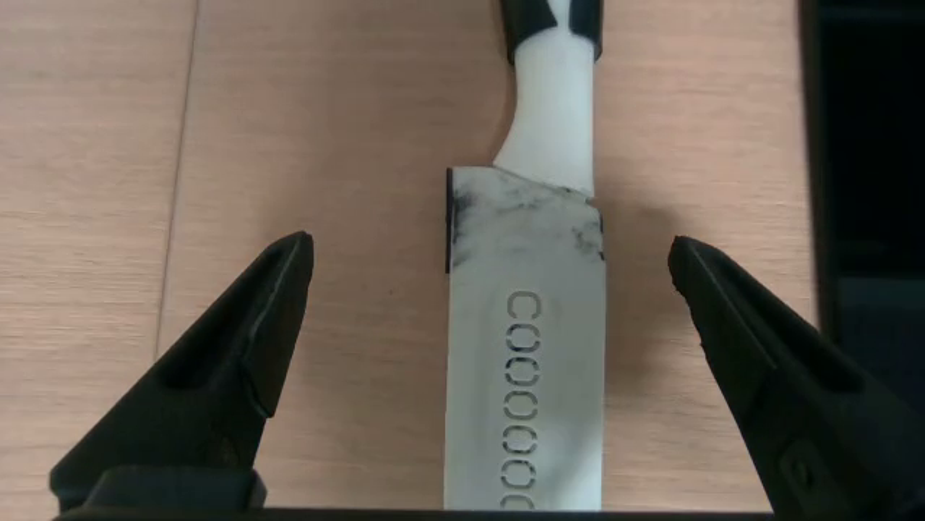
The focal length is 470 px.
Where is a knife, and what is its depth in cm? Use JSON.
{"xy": [525, 233], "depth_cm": 13.2}
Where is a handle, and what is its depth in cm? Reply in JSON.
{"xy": [551, 26], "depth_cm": 14.8}
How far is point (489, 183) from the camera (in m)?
0.14
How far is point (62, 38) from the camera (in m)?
0.17
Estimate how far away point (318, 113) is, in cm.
16.6
